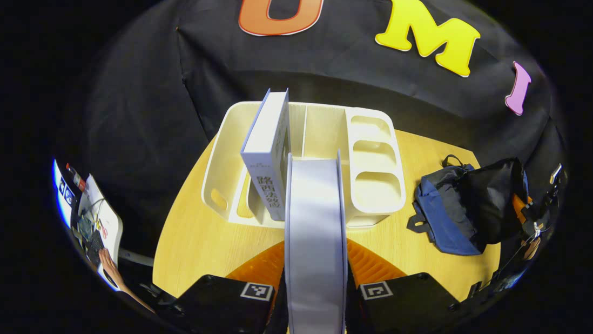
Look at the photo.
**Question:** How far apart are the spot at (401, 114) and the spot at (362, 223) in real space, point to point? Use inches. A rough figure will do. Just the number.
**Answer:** 18

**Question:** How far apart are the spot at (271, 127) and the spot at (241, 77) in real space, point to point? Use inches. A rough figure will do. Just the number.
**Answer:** 19

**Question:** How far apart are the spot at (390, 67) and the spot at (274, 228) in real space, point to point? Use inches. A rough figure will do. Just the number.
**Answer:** 23

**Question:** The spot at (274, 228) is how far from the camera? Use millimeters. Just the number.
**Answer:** 336

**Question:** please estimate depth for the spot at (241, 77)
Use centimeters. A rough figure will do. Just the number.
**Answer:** 52

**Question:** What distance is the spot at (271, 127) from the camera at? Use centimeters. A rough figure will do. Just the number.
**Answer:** 19

